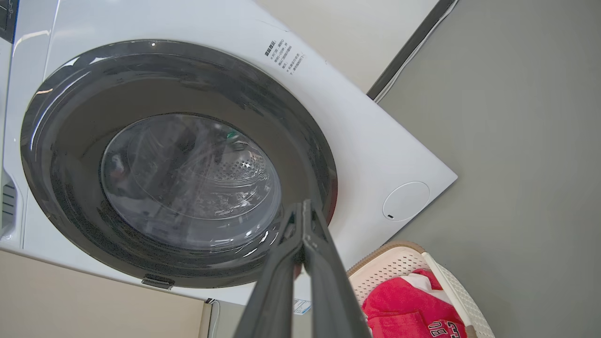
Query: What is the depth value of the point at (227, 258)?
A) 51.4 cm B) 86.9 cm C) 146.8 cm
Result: A
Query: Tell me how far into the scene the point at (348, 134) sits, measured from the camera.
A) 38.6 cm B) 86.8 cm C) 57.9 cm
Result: A
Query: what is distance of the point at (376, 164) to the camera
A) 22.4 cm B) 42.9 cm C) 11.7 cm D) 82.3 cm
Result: B
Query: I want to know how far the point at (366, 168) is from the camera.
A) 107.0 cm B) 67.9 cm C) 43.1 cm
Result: C
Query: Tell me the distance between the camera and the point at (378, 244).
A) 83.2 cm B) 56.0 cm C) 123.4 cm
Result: B
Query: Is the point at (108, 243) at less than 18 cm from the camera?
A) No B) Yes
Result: A
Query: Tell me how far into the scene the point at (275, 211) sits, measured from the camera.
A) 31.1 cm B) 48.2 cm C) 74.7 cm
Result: B
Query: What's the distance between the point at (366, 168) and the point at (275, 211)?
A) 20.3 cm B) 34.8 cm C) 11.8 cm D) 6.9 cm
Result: A
